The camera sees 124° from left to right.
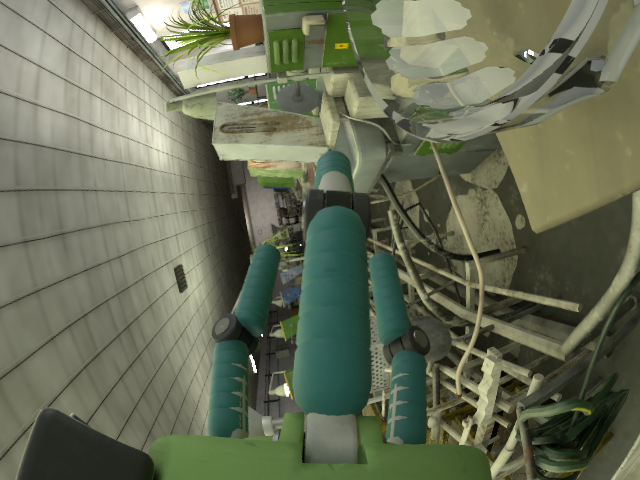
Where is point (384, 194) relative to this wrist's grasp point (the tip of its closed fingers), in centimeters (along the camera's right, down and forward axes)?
(79.7, -56.7, 343.6)

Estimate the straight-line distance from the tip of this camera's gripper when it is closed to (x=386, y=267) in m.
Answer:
0.031

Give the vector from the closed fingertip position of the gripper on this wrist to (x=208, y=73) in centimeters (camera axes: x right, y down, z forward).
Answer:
(-44.3, -66.0, 84.7)

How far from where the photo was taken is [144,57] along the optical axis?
3.325m

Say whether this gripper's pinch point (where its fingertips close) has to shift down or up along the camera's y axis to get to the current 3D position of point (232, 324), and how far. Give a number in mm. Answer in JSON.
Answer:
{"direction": "down", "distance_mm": 30}

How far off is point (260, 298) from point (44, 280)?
242.0 centimetres

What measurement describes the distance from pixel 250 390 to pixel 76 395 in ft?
22.654

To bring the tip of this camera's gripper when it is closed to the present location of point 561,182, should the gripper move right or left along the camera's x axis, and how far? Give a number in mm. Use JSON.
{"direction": "right", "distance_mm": 118}

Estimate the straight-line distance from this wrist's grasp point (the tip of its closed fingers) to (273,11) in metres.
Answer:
1.014

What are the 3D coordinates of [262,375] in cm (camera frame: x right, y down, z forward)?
(-200.8, 473.2, 942.1)

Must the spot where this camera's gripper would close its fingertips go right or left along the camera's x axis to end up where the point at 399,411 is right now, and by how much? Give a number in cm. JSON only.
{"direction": "right", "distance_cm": 2.3}

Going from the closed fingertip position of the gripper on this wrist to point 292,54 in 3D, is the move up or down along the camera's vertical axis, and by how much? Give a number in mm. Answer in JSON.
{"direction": "up", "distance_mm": 711}

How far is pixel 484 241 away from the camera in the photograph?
1777 millimetres

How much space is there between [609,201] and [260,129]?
1422 millimetres

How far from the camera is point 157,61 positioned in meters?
3.593

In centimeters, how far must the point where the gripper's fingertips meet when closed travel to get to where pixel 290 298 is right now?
559.4

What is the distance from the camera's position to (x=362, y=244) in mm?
62

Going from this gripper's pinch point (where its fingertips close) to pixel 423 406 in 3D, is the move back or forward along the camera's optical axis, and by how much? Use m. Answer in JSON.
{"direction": "back", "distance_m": 0.045}

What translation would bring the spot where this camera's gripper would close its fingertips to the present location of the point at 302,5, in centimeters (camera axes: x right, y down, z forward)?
(-6.4, -81.1, 65.9)

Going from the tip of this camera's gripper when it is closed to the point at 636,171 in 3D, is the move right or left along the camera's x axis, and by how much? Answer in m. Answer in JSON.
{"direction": "right", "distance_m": 0.123}
